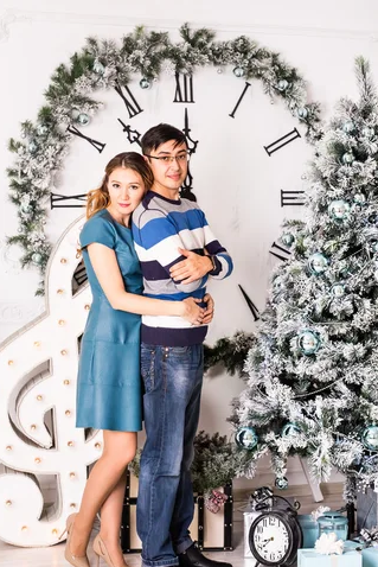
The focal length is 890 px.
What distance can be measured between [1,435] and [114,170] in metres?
1.07

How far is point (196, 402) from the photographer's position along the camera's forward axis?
2853 millimetres

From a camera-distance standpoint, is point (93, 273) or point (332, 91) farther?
point (332, 91)

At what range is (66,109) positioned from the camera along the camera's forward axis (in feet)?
11.7

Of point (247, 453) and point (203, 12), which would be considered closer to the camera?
point (247, 453)

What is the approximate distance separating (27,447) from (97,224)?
36.6 inches

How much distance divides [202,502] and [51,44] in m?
1.87

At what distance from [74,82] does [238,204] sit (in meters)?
0.84

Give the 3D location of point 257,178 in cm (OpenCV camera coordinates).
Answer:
(29, -45, 380)

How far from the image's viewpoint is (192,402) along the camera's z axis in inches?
112

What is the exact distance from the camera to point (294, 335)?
2.99 metres

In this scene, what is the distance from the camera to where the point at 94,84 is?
3591 mm

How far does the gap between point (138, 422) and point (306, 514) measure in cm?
100

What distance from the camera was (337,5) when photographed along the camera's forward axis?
3.88 m

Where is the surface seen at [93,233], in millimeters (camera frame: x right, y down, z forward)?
(-300, -157, 2797)

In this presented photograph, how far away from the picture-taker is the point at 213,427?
12.4ft

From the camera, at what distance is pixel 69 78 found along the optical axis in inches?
140

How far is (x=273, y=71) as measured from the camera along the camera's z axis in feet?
12.3

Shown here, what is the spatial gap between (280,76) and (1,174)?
1.23 m

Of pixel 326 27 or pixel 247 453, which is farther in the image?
pixel 326 27

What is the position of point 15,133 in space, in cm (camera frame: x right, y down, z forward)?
(-68, -59, 353)
